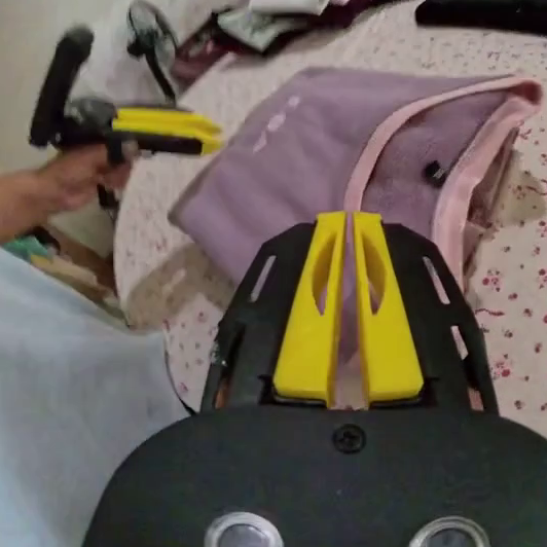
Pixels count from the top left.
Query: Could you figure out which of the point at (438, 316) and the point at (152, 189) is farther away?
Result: point at (152, 189)
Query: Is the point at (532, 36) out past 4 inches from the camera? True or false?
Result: true
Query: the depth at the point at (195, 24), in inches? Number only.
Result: 63.0
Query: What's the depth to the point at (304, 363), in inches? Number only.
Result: 2.8
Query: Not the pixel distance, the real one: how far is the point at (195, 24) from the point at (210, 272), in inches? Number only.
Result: 87.7
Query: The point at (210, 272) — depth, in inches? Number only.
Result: 14.5
